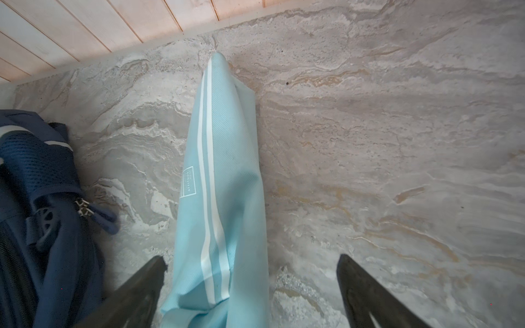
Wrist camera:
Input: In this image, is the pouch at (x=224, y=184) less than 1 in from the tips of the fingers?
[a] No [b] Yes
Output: [a] No
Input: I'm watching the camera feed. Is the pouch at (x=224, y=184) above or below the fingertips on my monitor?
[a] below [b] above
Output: [b] above
